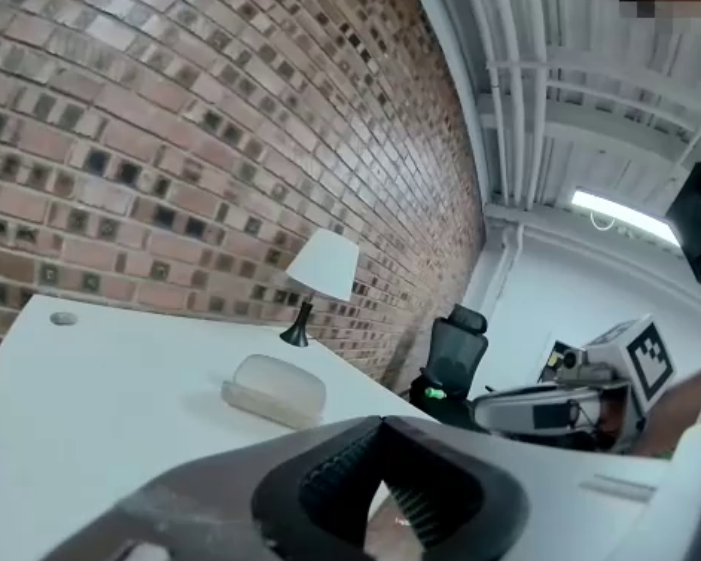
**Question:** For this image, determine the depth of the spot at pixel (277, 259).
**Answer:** It's roughly 69.5 centimeters from the lens.

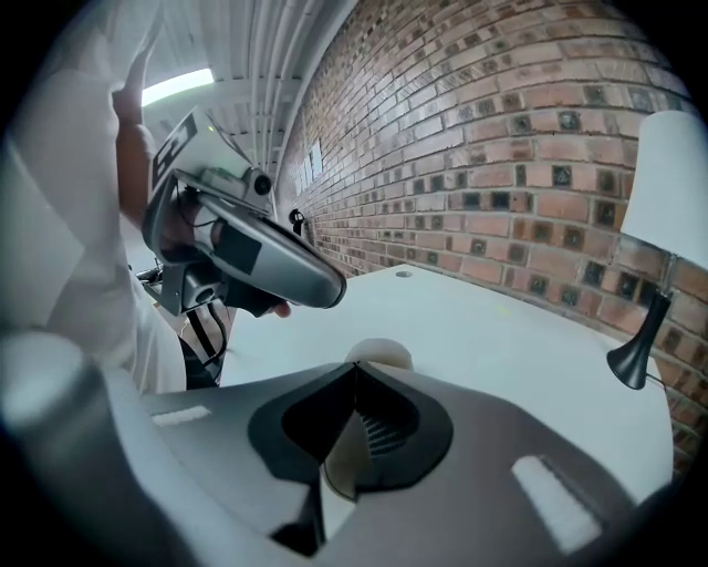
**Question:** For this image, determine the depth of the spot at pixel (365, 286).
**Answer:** It's roughly 48.4 centimeters from the lens.

